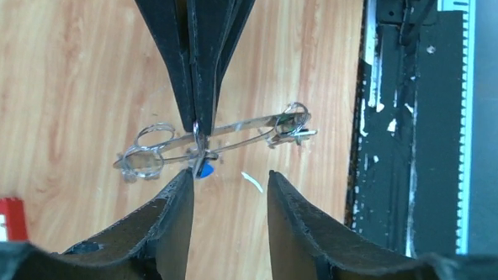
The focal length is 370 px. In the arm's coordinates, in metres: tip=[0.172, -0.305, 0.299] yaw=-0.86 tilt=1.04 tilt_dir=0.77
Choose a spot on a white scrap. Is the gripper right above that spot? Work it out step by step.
White scrap: at (251, 180)
Going straight down, the gripper lands at: (252, 185)
Gap right in the image: about -0.001 m
Gap up in the image: about 0.006 m
Image right, in the arm's axes = (cos(yaw), sin(yaw)) = (cos(-0.86), sin(-0.86)) = (0.652, -0.758)
Image up, in the arm's axes = (-sin(yaw), cos(yaw)) = (0.758, 0.652)
Move = gap right * image right + gap up * image up = -0.001 * (0.652, -0.758) + 0.006 * (0.758, 0.652) = (0.004, 0.005) m
Target = tip + move = (0.172, -0.305) + (0.004, 0.005) = (0.176, -0.300) m
Distance to move = sqrt(0.004^2 + 0.005^2) = 0.006 m
Lined up (within 0.02 m)? 0.006 < 0.02, so yes
